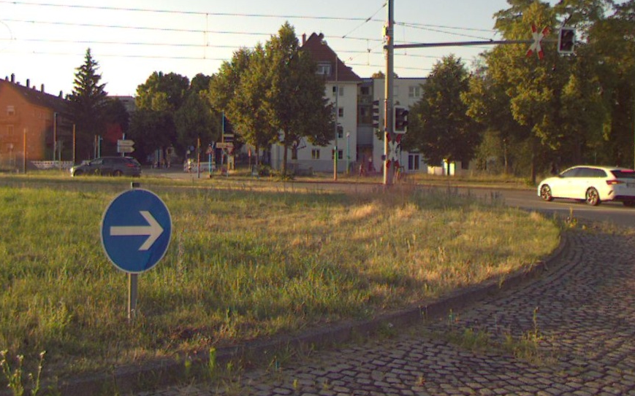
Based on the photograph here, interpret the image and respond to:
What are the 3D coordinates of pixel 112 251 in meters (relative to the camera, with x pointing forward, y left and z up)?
(5.03, 1.47, -0.37)

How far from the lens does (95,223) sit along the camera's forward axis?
16.1 feet

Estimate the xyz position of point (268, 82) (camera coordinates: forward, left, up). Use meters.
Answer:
(55.58, 3.88, 8.64)

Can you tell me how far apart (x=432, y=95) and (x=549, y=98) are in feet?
38.4

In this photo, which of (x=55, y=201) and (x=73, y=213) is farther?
(x=55, y=201)

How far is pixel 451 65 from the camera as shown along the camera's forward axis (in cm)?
6160

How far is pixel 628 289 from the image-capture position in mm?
8075

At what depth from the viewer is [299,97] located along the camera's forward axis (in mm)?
55818

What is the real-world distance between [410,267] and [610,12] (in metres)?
52.1

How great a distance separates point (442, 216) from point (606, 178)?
49.5 ft

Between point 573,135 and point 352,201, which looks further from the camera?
point 573,135

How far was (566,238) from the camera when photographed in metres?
12.8

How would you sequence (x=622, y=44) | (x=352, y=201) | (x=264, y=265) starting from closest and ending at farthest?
(x=264, y=265)
(x=352, y=201)
(x=622, y=44)

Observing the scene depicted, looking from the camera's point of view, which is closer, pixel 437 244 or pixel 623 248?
pixel 437 244

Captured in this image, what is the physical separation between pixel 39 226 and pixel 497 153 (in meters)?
66.4

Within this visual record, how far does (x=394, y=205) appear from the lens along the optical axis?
16198mm

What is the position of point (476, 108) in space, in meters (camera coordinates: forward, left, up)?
(49.36, -10.39, 5.82)

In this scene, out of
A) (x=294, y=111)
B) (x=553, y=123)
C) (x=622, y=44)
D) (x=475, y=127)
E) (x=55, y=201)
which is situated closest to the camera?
(x=55, y=201)

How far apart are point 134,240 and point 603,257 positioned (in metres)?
7.39

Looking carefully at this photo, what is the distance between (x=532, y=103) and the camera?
46.5 meters

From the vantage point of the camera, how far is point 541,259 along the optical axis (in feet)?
31.5

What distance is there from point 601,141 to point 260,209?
54.1 metres

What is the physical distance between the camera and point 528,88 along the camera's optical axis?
4640cm
